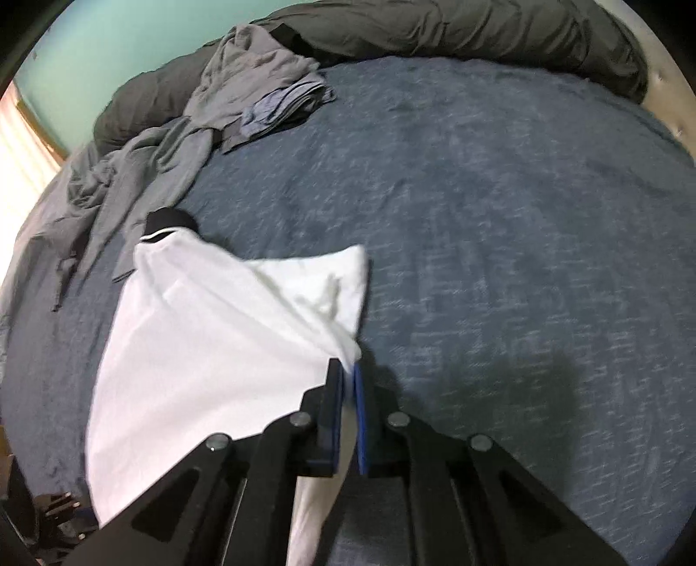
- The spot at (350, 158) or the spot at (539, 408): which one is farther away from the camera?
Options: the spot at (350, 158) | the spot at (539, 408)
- the spot at (350, 158)
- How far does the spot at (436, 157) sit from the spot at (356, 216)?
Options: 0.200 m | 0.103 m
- 0.103 m
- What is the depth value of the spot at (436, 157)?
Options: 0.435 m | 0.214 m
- 0.214 m
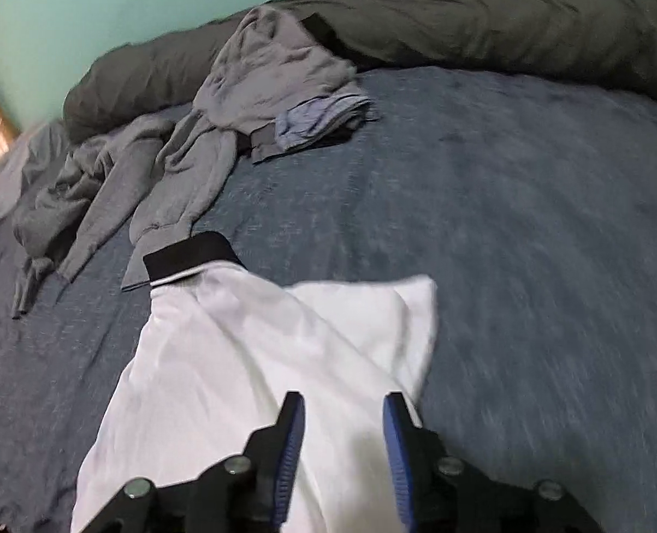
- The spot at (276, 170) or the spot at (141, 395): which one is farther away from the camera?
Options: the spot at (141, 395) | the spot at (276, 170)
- the spot at (276, 170)
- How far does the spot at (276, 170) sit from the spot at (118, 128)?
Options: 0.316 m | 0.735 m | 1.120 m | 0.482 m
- 0.735 m
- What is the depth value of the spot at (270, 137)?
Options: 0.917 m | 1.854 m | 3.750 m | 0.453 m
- 0.453 m
